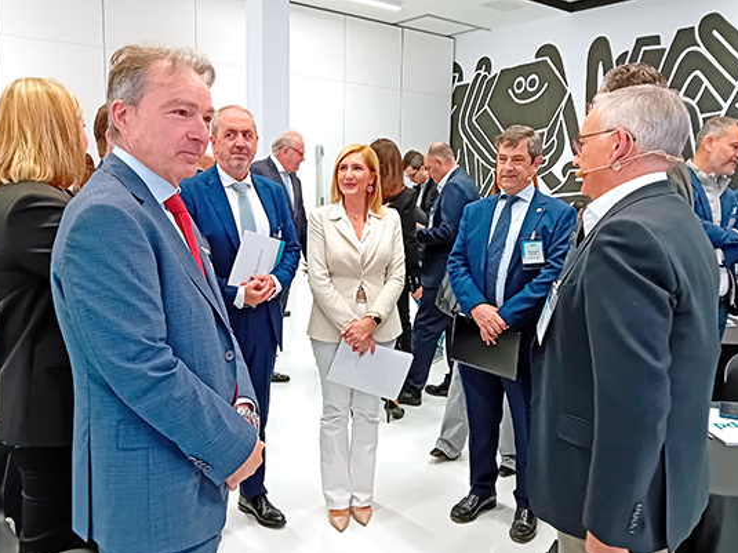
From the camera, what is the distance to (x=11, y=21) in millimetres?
6242

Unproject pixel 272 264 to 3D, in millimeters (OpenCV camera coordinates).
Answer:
(-415, -53, 2564)

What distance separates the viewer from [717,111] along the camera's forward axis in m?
6.93

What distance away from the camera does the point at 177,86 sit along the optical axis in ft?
4.14

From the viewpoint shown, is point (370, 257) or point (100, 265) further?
point (370, 257)

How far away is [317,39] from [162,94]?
7.89m

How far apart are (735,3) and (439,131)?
4.53 metres

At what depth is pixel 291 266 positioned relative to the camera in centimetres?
273

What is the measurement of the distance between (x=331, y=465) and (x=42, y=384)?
1479mm

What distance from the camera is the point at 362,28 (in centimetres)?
897

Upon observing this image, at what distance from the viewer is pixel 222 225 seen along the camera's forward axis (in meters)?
2.48

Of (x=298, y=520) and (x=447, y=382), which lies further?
(x=447, y=382)

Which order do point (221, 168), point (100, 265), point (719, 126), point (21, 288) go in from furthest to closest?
point (719, 126), point (221, 168), point (21, 288), point (100, 265)

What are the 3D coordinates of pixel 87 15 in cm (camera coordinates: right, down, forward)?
(-312, -289, 662)

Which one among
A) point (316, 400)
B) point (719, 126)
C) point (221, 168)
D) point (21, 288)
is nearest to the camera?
point (21, 288)

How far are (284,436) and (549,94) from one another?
696cm

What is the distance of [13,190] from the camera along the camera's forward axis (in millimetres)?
1526

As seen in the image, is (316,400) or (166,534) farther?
(316,400)

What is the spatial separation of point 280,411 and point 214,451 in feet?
9.46

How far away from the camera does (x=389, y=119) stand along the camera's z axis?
947cm

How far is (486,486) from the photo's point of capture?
2.81 metres

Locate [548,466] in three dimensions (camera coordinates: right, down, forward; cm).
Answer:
(44, 47, 147)

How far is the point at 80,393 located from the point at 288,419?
2779 mm
